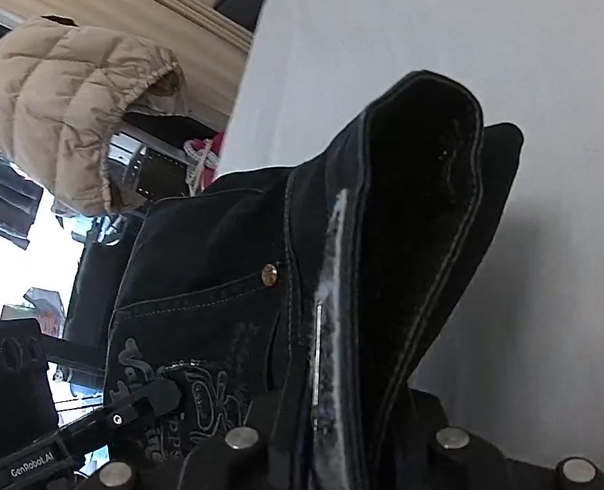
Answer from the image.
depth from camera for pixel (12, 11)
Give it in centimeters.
95.7 centimeters
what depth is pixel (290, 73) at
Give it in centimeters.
46.7 centimeters
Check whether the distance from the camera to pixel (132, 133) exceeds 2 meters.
no
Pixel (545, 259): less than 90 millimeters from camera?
no
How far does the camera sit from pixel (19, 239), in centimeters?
203.1 centimeters
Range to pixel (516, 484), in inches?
2.6 inches
